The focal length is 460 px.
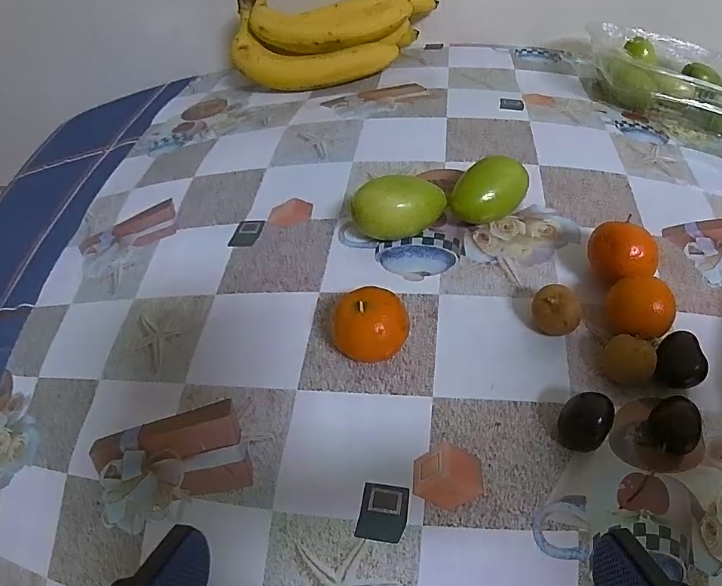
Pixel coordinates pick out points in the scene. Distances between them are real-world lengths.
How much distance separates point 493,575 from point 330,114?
361 millimetres

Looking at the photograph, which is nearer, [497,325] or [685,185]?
[497,325]

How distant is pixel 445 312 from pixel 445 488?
92mm

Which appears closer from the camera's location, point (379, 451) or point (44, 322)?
point (379, 451)

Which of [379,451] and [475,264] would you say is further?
[475,264]

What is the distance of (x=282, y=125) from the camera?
1.261 ft

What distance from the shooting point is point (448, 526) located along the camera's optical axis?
6.51 inches

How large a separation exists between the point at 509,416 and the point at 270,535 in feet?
0.388

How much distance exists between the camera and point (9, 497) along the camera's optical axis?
0.205 metres

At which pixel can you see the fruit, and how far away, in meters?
(371, 323), 0.205 meters

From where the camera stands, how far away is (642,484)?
0.527 ft

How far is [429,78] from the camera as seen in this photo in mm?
411

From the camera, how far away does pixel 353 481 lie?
0.607ft

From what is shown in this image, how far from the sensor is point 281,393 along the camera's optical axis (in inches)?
8.63

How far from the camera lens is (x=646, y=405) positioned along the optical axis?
18.4 centimetres

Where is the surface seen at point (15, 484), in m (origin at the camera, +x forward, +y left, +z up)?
(0.210, 0.218, -0.102)

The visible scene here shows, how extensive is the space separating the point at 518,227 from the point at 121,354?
25.1 centimetres

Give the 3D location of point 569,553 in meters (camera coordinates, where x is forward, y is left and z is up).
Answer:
(0.148, -0.083, -0.101)
